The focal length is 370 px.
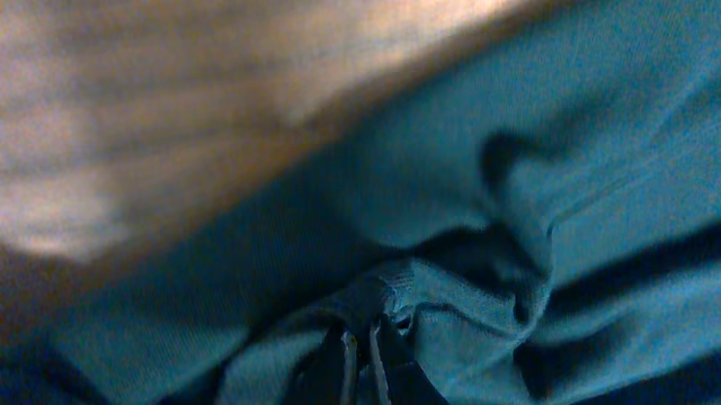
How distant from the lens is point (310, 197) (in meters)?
0.10

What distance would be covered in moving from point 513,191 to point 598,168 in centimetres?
3.2

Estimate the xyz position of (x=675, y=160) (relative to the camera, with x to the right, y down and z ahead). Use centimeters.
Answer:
(11.1, -1.5, 12.9)

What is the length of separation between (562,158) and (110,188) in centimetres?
13.5

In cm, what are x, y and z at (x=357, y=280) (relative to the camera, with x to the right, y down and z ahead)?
(-0.2, 2.4, 11.1)

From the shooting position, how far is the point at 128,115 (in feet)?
0.32

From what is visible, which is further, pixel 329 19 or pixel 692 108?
pixel 692 108

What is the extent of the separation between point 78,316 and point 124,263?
0.02 metres

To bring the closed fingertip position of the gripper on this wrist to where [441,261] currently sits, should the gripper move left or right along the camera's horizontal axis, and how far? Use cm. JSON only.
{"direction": "right", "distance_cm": 2.6}

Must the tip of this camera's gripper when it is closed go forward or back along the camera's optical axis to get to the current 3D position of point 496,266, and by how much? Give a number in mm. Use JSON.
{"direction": "forward", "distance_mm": 23}

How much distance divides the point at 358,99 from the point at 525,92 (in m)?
0.05

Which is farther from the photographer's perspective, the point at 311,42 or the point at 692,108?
the point at 692,108

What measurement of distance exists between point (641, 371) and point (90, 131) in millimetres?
227

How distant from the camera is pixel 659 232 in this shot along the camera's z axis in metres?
0.14

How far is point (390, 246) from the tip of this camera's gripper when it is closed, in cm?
2.8

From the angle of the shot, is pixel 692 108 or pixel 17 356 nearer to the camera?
pixel 17 356

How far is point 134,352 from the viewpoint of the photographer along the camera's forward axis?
95mm

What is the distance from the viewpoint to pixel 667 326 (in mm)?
150

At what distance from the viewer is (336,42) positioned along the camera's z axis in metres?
0.10

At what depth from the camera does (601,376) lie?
0.14 metres

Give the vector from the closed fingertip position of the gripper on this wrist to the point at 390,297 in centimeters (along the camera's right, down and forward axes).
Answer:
(0.9, -0.5, 1.4)

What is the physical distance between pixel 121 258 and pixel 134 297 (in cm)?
2.0

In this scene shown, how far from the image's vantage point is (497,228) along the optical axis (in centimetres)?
11.8

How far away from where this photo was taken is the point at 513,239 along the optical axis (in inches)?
4.69

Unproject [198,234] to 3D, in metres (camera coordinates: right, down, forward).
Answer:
(-0.047, 0.009, 0.104)
